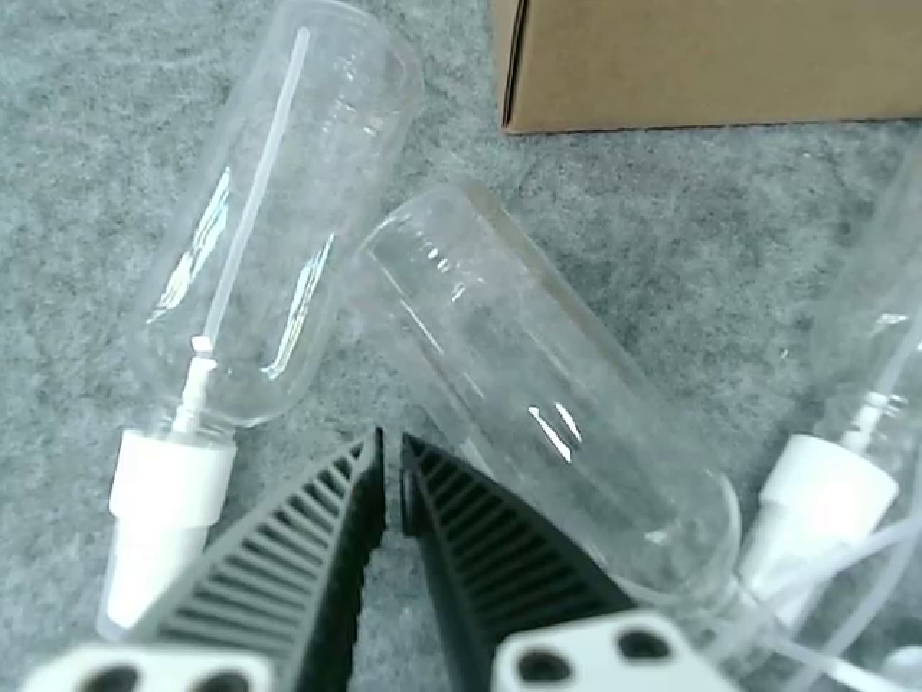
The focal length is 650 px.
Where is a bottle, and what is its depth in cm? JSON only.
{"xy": [235, 306], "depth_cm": 18.0}
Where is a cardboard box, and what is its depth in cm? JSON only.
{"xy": [581, 64], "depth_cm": 16.5}
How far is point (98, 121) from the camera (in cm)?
20.2
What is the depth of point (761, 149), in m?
0.191
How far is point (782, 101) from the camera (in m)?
0.182
